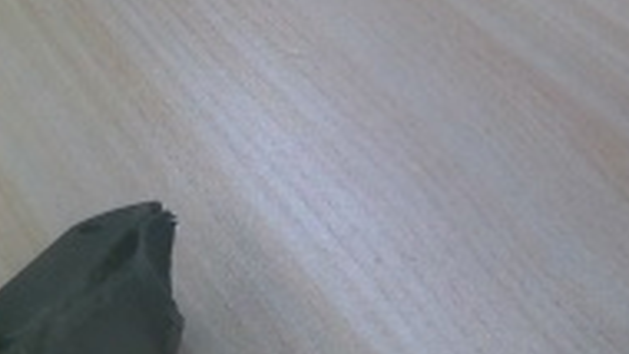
<question>If you measured straight from the surface at (292, 203) to the surface at (547, 117) with a ruler, what would you get?</question>
<answer>45 mm</answer>
<question>What's the depth of the surface at (547, 117) in this frame?</question>
<answer>120 mm</answer>
<question>Let me know whether the surface at (587, 173) is farther from the camera than 63 mm.</question>
<answer>yes</answer>
<question>Checking: how far is the surface at (494, 200) from my camera right now?</question>
<answer>113 mm</answer>
<question>How far away does the surface at (61, 213) sit from the point where this was shot?</question>
<answer>119 mm</answer>
<question>Depth to the surface at (276, 312), please.</question>
<answer>106 mm</answer>
<question>At what distance from the camera does the surface at (292, 203) appear?</question>
<answer>116 mm</answer>
<question>Are the camera and the surface at (230, 342) separated by more than 70 mm?</question>
<answer>yes</answer>
